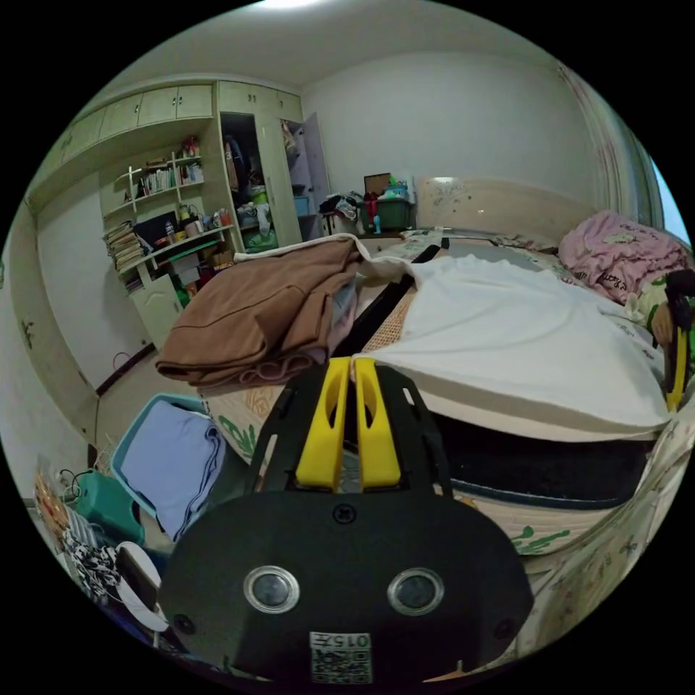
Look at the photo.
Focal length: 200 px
Input: How far is the spot at pixel (386,198) from me, looking through this camera?
Output: roughly 7.2 feet
Input: How far away from the viewer does the spot at pixel (258,289) sit?
Output: roughly 1.1 feet
Input: Is the spot at pixel (283,213) nearer to the camera than the spot at pixel (413,266), or the other way round?
Output: the spot at pixel (413,266)
